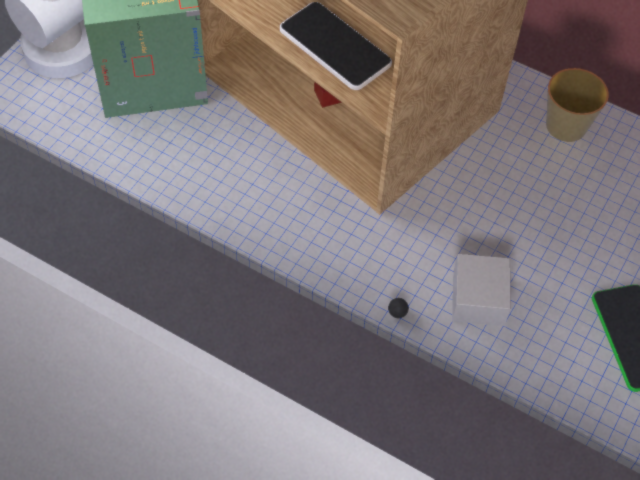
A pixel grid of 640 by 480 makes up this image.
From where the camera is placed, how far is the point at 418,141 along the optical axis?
1.55m

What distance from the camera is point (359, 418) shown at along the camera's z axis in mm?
2427

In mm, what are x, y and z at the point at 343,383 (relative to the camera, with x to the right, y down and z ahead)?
(52, 320, 2471)

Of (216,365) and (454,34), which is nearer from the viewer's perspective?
(216,365)

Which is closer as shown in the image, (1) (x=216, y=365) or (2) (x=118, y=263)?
(1) (x=216, y=365)

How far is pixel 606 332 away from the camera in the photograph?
1.51 meters

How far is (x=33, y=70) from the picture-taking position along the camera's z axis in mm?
1741

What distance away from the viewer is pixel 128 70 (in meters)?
1.62

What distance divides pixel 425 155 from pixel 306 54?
0.754 ft

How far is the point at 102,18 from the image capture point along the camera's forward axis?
5.029 ft

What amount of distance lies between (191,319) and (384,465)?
4.871 ft

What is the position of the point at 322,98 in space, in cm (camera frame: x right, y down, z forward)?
(0.4, -21.6, 169.3)

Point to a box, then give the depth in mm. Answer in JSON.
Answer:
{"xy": [481, 290], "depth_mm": 1496}

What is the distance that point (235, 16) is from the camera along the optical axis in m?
1.56

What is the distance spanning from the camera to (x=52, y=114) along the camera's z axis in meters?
1.70

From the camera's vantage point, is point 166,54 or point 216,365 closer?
point 216,365

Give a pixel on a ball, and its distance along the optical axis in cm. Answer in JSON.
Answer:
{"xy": [398, 308], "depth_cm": 150.4}

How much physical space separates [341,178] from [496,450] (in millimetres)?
994

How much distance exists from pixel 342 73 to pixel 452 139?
0.768 feet
